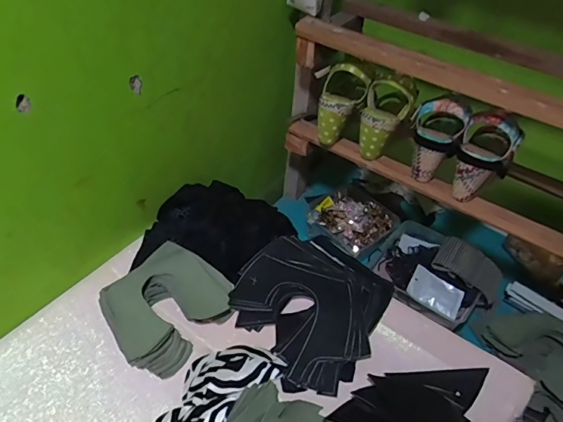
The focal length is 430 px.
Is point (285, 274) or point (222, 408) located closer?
point (222, 408)

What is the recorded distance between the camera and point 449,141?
689 millimetres

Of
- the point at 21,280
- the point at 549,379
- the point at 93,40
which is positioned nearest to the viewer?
the point at 93,40

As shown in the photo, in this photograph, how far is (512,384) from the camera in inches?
23.81

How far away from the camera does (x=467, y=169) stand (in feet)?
2.176

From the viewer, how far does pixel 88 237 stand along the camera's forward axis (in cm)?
64.2

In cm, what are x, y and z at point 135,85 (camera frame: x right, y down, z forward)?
(-20.0, -17.1, 59.0)

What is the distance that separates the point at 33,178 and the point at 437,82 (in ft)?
1.868

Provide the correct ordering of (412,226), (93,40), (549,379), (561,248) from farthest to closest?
(412,226) → (549,379) → (561,248) → (93,40)

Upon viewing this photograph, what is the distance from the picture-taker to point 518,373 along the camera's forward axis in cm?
62.3

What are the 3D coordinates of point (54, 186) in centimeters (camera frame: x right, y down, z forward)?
(-28.6, -3.1, 54.2)

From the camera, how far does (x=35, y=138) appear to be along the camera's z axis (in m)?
0.497

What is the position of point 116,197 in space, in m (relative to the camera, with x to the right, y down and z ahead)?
(-0.249, -0.021, 0.647)

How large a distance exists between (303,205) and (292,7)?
433mm

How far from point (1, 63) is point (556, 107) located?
0.666 metres

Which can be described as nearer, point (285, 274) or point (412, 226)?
point (285, 274)

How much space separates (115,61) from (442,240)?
717 millimetres

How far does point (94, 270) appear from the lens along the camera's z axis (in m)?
0.682

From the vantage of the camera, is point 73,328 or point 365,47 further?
point 365,47

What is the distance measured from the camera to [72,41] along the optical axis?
50.3 centimetres

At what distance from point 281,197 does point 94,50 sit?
0.601 metres

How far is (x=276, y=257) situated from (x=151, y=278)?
0.639 feet

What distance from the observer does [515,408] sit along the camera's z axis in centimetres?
58.7
